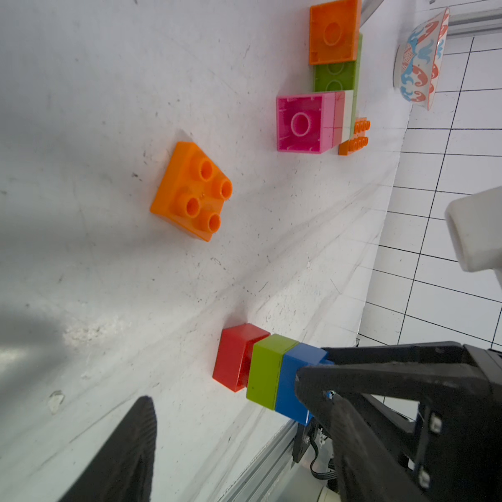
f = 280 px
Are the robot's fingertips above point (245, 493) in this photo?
yes
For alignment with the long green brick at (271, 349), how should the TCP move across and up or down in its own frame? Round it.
right: 1 cm; down: 4 cm
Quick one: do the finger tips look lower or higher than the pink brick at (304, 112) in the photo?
lower
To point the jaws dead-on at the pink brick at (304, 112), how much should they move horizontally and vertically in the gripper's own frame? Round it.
right: 4 cm; up: 8 cm
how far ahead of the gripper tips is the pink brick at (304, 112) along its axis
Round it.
approximately 13 cm
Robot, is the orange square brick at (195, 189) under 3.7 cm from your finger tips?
no
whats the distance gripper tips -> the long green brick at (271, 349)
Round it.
approximately 8 cm
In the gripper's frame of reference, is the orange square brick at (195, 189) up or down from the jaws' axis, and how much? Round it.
up: 6 cm
